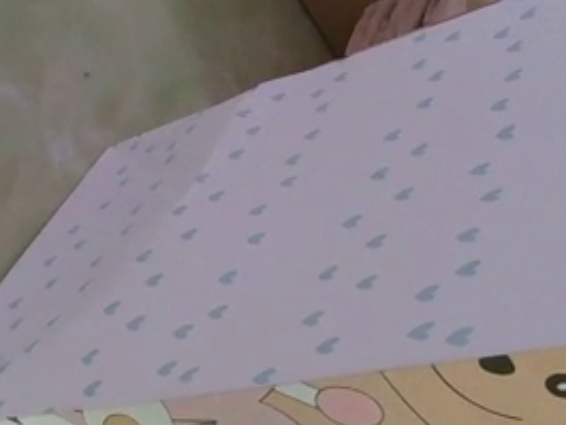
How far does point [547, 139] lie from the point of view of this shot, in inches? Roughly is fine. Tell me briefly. The camera sees point [547, 139] at a depth of 5 inches.
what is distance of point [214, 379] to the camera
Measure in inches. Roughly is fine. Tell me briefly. Seen from the camera, point [214, 379] lies at a depth of 5 inches.
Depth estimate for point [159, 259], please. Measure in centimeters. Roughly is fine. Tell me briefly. The range from the camera to point [159, 259] is 17 centimeters.
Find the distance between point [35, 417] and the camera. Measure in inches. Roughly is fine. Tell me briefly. The range from the camera to point [35, 417] is 6 inches.
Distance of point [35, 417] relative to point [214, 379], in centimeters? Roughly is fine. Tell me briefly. Measured point to point, point [214, 379] and point [35, 417] are 4 centimeters apart.
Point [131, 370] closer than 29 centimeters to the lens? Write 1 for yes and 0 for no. 1
